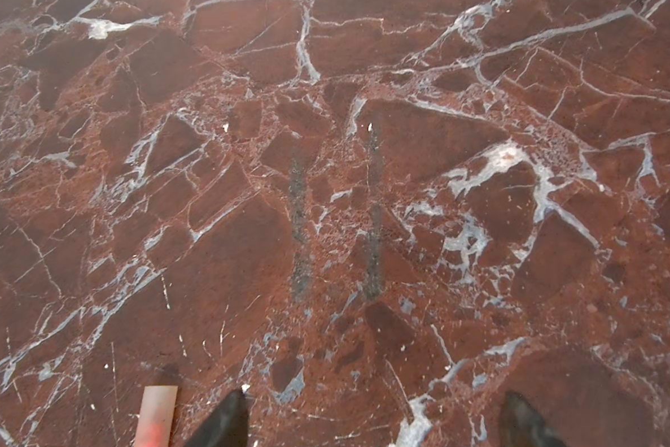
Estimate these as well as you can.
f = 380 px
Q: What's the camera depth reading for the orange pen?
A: 19 centimeters
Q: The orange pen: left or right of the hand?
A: Left
